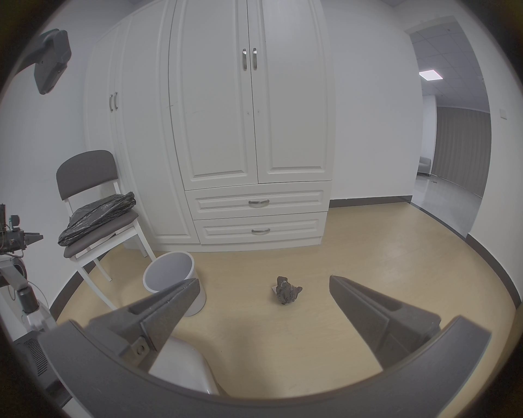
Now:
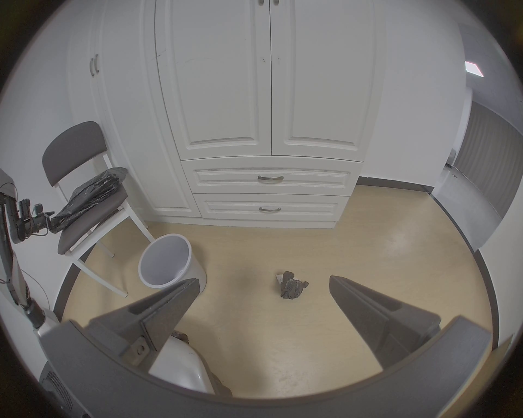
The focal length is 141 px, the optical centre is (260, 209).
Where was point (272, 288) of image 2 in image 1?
[269, 299]
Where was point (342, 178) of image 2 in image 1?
[317, 196]
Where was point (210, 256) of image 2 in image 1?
[209, 277]
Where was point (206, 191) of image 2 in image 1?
[205, 217]
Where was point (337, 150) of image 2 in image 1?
[308, 174]
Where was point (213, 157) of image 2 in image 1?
[212, 188]
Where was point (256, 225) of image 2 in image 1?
[250, 248]
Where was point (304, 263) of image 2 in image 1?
[297, 275]
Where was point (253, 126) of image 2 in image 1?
[243, 162]
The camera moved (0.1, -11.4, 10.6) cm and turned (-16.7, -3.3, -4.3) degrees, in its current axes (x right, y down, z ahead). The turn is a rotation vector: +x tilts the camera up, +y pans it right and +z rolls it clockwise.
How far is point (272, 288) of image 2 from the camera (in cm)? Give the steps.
Match in image 1: (269, 299)
Lens distortion: too large to triangulate
Depth ≈ 58.1 cm
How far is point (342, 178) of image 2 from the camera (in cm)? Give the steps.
Match in image 1: (317, 196)
Lens distortion: too large to triangulate
Depth ≈ 56.5 cm
